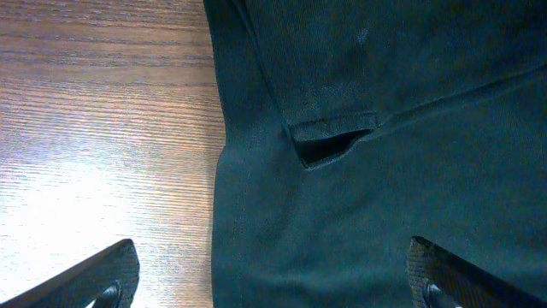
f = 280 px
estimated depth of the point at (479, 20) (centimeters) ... 14.6
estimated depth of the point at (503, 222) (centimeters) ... 18.7
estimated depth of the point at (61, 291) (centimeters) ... 6.3
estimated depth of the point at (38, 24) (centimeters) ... 13.7
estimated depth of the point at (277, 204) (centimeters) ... 17.6
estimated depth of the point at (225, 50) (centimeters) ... 14.6
